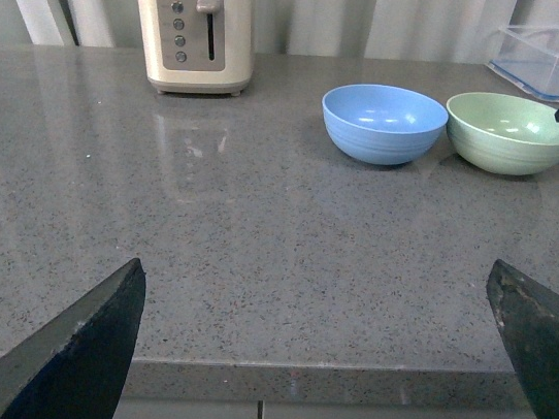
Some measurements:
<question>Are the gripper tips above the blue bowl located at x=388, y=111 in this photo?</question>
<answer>nope</answer>
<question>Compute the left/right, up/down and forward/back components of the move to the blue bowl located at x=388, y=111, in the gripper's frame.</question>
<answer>12.9 cm to the right; 9.9 cm down; 39.6 cm forward</answer>
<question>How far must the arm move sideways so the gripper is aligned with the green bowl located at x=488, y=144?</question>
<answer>19.9 cm to the right</answer>
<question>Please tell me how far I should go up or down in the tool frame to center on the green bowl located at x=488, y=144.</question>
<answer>9.3 cm down</answer>
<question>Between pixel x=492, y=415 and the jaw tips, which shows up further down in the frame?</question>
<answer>pixel x=492, y=415</answer>
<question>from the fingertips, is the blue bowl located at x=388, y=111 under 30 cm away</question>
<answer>nope</answer>
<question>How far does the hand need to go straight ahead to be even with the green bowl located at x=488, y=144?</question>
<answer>28.6 cm</answer>
